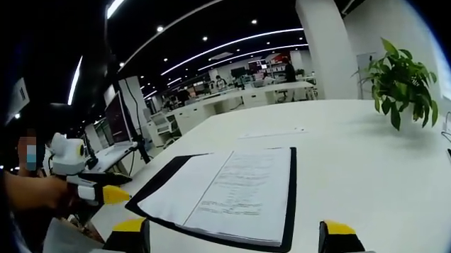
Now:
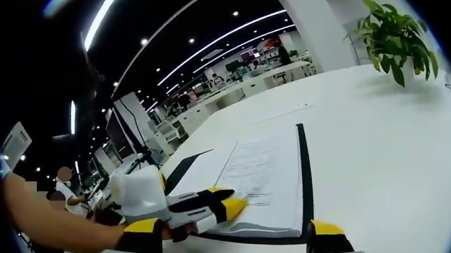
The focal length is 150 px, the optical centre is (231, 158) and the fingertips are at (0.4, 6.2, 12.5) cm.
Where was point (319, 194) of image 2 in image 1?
[301, 213]
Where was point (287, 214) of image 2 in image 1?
[271, 226]
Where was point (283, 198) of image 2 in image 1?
[270, 211]
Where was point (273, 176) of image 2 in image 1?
[262, 190]
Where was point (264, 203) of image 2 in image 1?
[253, 212]
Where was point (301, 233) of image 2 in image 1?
[280, 244]
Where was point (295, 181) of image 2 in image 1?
[281, 198]
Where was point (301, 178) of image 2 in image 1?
[287, 197]
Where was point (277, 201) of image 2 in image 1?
[264, 213]
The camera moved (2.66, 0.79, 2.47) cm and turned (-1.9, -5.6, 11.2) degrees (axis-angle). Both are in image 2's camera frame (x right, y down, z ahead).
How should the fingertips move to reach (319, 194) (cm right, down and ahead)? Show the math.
Same point in image 1: (301, 213)
Lens distortion: too large to triangulate
Depth: about 18.9 cm
Right of the camera: about 12.9 cm
Down from the camera: about 5.3 cm
Offset = (right, down, depth) - fingertips = (12.9, 5.3, 18.9) - (0.4, 6.2, 12.5) = (12.5, -0.9, 6.4) cm
Between the fingers? no
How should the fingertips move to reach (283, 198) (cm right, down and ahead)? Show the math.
Same point in image 1: (270, 211)
Lens distortion: small
With the camera's turn undone = (270, 211) rotated by (1.9, 5.6, -11.2) degrees = (295, 197)
Parallax in x = 295 - 283 = 12 px
Pixels from centre = 295 - 231 = 64 px
Depth = (focal length * move right - pixels from centre * move ahead) / parallax = (150 * 2.66 - 64 * 2.47) / 12 = (399 - 158.08) / 12 = 240.92 / 12 = 20.1 cm
Right of the camera: about 7.4 cm
Down from the camera: about 5.7 cm
Offset = (right, down, depth) - fingertips = (7.4, 5.7, 20.1) - (0.4, 6.2, 12.5) = (7.0, -0.5, 7.6) cm
Between the fingers? no
